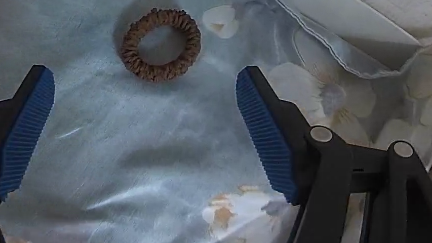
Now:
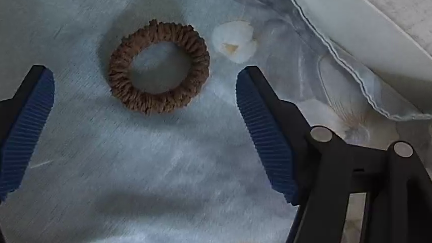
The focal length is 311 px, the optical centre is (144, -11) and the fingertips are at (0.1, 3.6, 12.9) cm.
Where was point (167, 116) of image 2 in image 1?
[171, 82]
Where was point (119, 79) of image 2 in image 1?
[131, 55]
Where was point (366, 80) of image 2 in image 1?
[335, 45]
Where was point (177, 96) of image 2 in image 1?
[177, 65]
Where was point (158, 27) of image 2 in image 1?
[158, 13]
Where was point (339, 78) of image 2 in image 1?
[311, 45]
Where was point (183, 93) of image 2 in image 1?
[181, 63]
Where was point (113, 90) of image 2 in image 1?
[127, 65]
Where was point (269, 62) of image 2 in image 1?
[249, 34]
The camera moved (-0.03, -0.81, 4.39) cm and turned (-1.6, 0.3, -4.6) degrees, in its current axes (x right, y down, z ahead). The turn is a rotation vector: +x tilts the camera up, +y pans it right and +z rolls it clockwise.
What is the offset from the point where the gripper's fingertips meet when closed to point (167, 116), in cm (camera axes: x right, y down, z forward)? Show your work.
In image 1: (171, 82)
Lens distortion: too large to triangulate
Depth by eye: about 13.8 cm
Right of the camera: about 1.1 cm
Down from the camera: about 6.0 cm
From the fingertips = (right, down, depth) - fingertips = (1.1, 6.0, 13.8) - (0.1, 3.6, 12.9) = (1.0, 2.4, 0.9) cm
Between the fingers? no
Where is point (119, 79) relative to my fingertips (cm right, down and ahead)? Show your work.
In image 1: (131, 55)
Lens distortion: small
With the camera's turn undone = (131, 55) rotated by (1.6, -0.3, 4.6) degrees = (125, 45)
Shift in y = 45 - 79 = -34 px
Pixels from centre = 45 - (-11) = 56 px
Depth = (focal length * move down - pixels from centre * move ahead) / shift = (311 * (-0.81) - 56 * 4.39) / (-34) = (-251.91 - 245.84) / (-34) = -497.75 / (-34) = 14.6 cm
Right of the camera: about -1.2 cm
Down from the camera: about 4.4 cm
From the fingertips = (right, down, depth) - fingertips = (-1.2, 4.4, 14.6) - (0.1, 3.6, 12.9) = (-1.3, 0.8, 1.7) cm
Between the fingers? maybe
